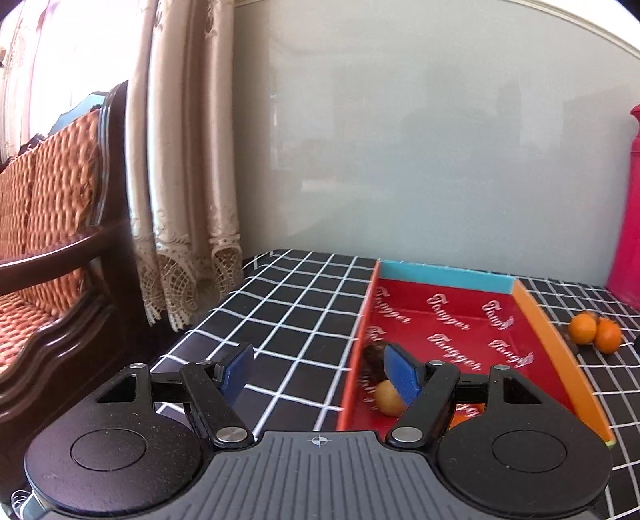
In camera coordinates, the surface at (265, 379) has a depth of 235 mm.
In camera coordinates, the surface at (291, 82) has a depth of 465 mm.
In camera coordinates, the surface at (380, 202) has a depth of 507 mm.
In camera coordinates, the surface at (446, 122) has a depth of 423 mm.
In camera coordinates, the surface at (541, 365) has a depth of 200 mm.
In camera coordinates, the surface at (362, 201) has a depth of 516 mm.
